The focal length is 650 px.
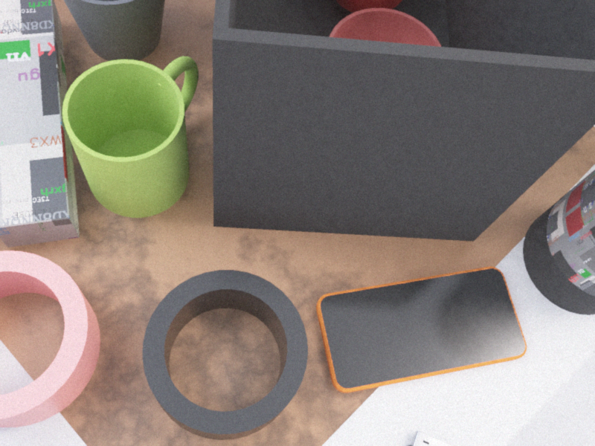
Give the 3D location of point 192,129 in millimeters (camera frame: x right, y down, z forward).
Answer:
(-83, -73, 514)

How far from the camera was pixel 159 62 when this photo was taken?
53.4 cm

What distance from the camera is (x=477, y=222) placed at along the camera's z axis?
471mm

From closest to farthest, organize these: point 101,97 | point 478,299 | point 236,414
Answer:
point 236,414, point 101,97, point 478,299

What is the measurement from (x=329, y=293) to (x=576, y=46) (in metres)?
0.226

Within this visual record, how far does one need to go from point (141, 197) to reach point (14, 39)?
159 mm

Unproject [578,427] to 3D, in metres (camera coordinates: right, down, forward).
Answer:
(0.564, 0.410, 1.315)

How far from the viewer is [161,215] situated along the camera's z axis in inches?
19.08

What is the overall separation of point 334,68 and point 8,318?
29.0 centimetres

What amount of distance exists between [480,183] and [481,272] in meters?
0.101

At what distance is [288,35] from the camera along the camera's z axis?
0.289m

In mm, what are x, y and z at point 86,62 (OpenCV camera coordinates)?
(-170, -129, 526)

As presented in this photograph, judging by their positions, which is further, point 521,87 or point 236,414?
point 236,414

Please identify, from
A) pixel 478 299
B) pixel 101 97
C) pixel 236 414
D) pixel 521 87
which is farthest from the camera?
pixel 478 299

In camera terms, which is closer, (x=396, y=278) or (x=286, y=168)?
(x=286, y=168)

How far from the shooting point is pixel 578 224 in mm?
429

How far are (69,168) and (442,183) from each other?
0.262m

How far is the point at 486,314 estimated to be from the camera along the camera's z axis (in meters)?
0.476

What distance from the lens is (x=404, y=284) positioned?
478 mm

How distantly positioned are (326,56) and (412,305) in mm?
234

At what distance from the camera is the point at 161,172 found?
431 mm

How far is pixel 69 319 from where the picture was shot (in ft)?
1.316
